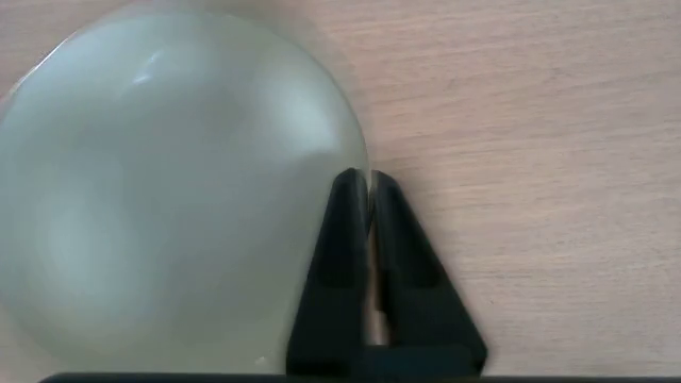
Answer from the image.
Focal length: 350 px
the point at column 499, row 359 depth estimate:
6.0 in
